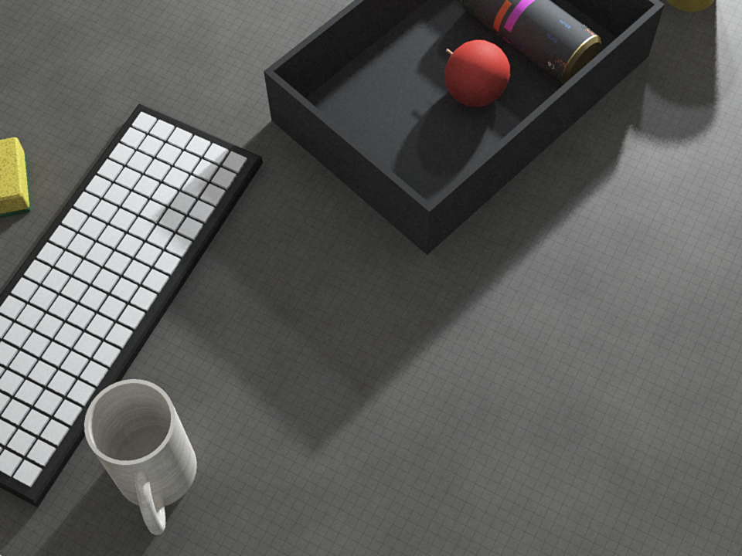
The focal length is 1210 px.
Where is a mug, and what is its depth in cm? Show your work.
Location: (134, 435)
Edges: (110, 475), (182, 427)
Span in the image = sqrt((182 - 110)**2 + (475 - 427)**2) = 87 px
Actual span ~ 6.3 cm
Distance = focal length * actual span / span in the image = 1210 * 6.3 / 87 = 87.6 cm
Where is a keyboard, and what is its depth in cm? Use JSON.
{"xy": [105, 284], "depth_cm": 102.6}
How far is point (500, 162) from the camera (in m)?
1.03
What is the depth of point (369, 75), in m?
1.14
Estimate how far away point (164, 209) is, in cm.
105.8
